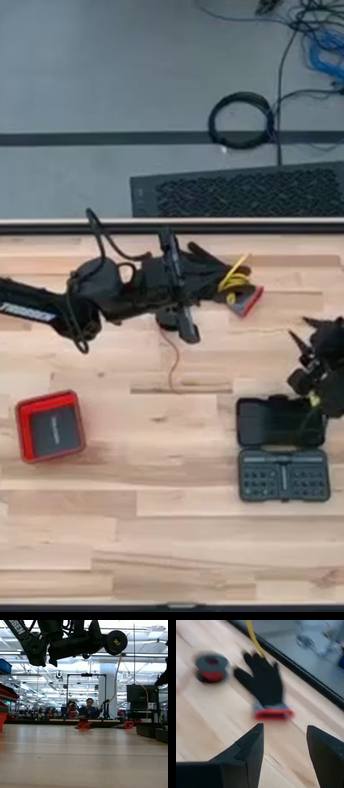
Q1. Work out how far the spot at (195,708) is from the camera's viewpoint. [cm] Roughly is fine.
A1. 27 centimeters

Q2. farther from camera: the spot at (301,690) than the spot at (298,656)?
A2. no

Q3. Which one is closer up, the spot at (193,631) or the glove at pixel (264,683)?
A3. the glove at pixel (264,683)

